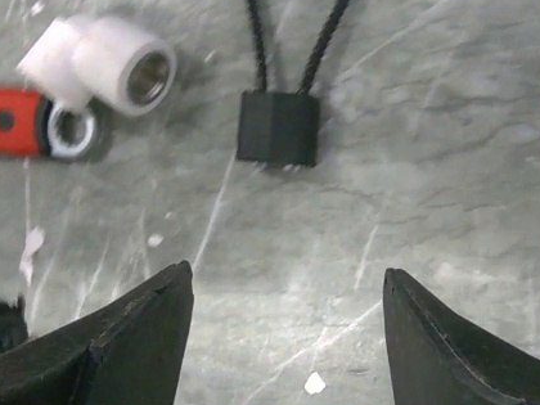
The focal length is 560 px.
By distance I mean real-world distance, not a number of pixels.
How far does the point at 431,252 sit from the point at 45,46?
0.195 m

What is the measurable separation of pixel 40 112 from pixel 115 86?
2.73 inches

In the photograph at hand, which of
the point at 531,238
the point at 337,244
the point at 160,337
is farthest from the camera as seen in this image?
the point at 337,244

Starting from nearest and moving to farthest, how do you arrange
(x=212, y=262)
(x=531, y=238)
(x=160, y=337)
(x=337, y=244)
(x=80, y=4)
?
(x=160, y=337)
(x=531, y=238)
(x=337, y=244)
(x=212, y=262)
(x=80, y=4)

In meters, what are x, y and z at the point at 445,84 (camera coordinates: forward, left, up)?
(0.227, -0.073, 0.049)

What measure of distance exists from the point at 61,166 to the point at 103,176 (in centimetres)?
2.8

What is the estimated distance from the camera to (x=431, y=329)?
0.095 meters

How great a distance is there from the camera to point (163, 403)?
4.83 inches

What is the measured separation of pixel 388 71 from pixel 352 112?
0.076 ft

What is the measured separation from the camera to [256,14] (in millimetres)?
251

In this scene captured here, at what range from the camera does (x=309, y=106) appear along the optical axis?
0.769ft

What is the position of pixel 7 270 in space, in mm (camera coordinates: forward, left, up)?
(329, 151, -39)

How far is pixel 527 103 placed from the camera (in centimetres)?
21.5

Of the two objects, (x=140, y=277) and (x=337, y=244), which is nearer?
(x=337, y=244)

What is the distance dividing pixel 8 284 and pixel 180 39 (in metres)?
0.175

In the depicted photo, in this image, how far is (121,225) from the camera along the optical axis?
295 millimetres

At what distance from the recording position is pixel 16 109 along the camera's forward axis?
300 mm

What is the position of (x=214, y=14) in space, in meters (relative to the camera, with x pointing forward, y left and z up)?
(0.267, 0.026, 0.089)

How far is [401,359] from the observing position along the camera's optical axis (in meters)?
0.113

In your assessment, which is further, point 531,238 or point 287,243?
point 287,243

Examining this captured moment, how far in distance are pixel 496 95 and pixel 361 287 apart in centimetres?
9.9

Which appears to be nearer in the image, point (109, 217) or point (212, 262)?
point (212, 262)

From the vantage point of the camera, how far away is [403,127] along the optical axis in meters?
0.235
